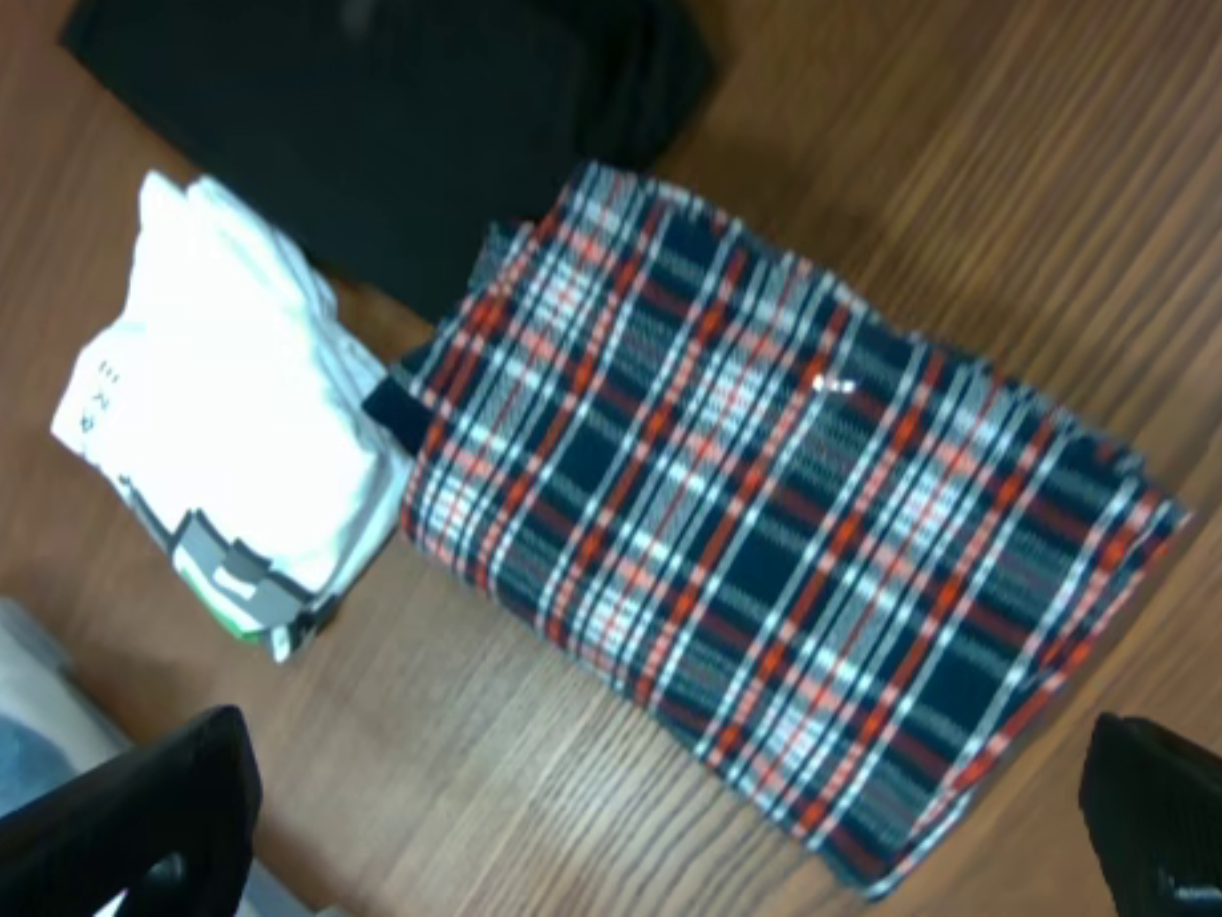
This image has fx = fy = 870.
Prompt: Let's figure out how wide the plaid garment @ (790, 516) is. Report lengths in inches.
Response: 6.2 in.

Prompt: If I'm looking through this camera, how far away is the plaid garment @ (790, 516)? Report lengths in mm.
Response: 282 mm.

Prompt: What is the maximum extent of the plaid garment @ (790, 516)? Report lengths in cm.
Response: 24.5 cm.

